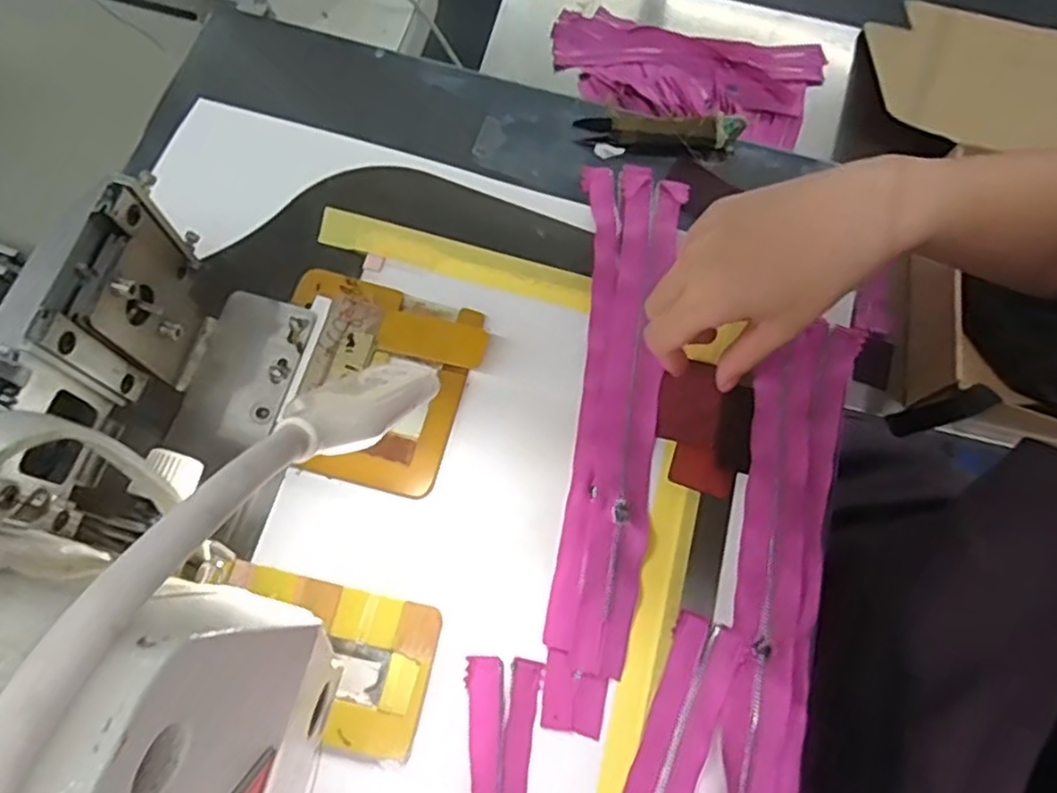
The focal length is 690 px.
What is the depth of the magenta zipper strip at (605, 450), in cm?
38.8
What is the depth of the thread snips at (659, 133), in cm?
45.4
